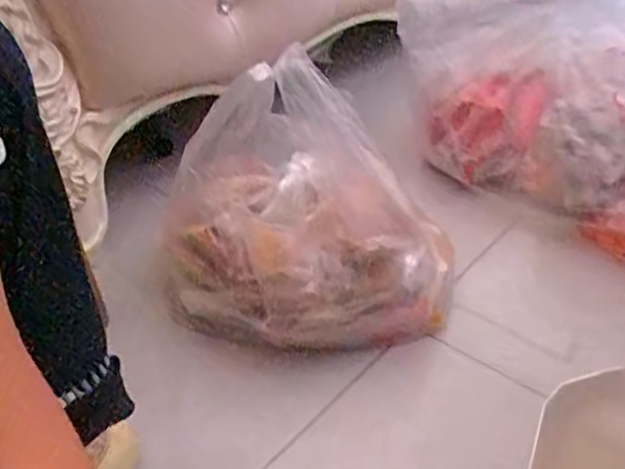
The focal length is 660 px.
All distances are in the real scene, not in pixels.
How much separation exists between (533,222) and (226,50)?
1.446ft

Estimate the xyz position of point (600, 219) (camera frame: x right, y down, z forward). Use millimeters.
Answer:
(343, -18, 783)

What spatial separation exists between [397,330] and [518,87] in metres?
0.34

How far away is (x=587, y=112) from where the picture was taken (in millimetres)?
736

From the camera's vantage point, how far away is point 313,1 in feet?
2.79

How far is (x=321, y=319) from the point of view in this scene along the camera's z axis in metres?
0.61

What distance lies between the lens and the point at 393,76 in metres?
0.88

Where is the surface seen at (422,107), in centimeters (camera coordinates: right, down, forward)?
(14.3, -16.6, 85.8)

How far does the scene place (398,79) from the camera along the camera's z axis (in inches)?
34.21

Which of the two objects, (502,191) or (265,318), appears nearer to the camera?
(265,318)

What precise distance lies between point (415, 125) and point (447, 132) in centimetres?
4.9

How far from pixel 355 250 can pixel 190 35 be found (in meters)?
0.37

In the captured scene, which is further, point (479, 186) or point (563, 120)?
point (479, 186)

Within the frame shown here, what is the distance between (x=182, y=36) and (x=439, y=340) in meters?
0.46

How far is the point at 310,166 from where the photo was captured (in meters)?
0.64

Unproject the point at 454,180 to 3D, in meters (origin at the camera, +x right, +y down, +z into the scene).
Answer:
(0.191, -0.073, 0.888)

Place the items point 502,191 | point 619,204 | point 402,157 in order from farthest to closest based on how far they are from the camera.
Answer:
point 402,157 → point 502,191 → point 619,204

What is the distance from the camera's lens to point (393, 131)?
3.067ft

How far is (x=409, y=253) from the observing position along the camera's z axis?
61.5 cm

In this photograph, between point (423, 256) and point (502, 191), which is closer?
point (423, 256)

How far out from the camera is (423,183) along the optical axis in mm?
933

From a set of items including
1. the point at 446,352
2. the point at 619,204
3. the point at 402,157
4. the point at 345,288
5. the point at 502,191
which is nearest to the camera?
the point at 345,288

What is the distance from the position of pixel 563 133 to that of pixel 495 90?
95 mm
